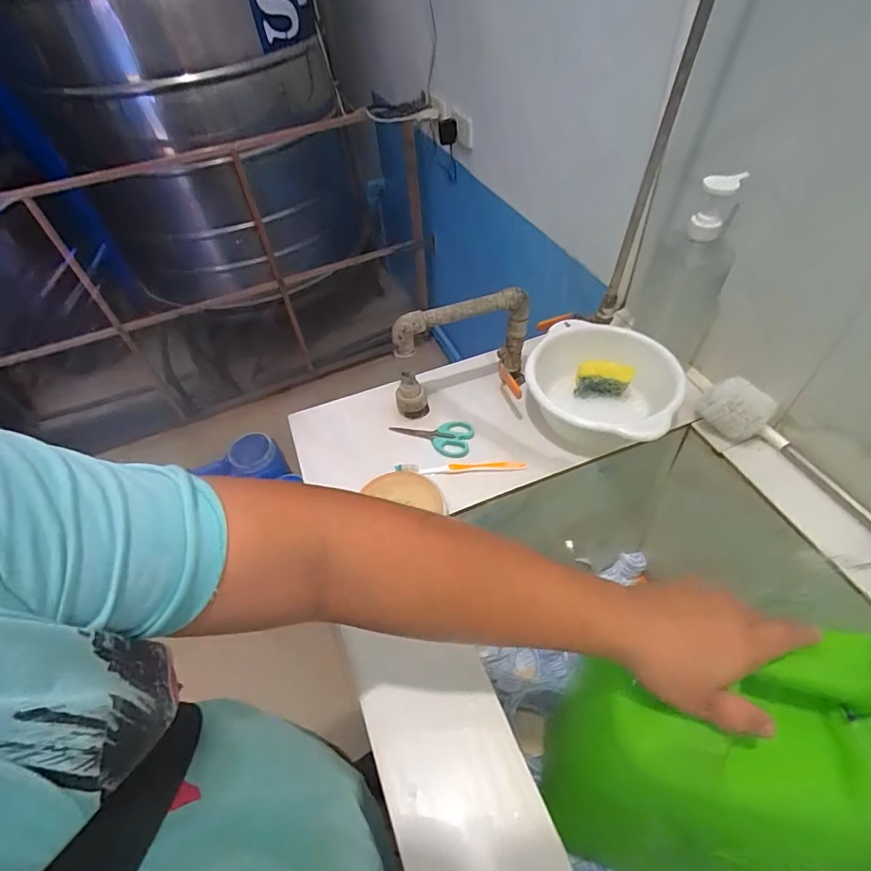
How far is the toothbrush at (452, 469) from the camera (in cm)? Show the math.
Opposite edges: (395, 470), (526, 466)
True size across the view ≈ 18.0 cm
Size in the image = √((526 - 395)² + (470 - 466)²) = 131 px
Focal length ≈ 470 px
Depth = focal length · true size / size in the image = 470 · 18.0 / 131 = 64.6 cm
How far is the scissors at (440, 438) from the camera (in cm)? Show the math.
Opposite edges: (389, 430), (474, 430)
True size across the view ≈ 12.3 cm
Size in the image = 474 - 389 = 85 px
Depth = focal length · true size / size in the image = 470 · 12.3 / 85 = 68.0 cm
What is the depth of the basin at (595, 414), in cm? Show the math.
Opposite edges: (525, 381), (686, 381)
True size across the view ≈ 22.7 cm
Size in the image = 686 - 525 = 161 px
Depth = focal length · true size / size in the image = 470 · 22.7 / 161 = 66.3 cm
